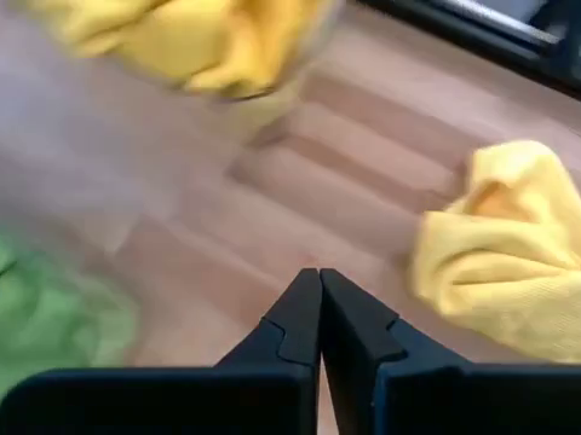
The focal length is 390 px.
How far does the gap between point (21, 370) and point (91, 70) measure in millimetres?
237

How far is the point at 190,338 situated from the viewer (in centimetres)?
29.0

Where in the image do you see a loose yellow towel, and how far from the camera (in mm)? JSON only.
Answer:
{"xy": [527, 261], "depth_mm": 256}

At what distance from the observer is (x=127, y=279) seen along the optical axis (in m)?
0.30

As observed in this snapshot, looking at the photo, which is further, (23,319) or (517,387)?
(23,319)

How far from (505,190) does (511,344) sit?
111mm

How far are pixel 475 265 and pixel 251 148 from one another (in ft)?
0.60

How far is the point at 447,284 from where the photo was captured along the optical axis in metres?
0.27

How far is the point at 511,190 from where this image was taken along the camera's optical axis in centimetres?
26.2

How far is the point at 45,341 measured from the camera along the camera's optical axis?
9.10 inches

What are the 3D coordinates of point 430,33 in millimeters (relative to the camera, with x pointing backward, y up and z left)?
(-327, 154, -116)

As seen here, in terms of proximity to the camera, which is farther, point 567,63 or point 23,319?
point 567,63

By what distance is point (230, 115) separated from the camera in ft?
1.04

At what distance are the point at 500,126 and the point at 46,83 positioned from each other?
374 millimetres

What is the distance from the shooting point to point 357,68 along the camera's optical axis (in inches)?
12.71

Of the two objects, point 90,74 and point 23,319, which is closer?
point 23,319

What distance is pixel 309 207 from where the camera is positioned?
30.4cm

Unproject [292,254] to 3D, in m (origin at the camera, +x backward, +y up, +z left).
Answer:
(-0.299, -0.028, -0.001)
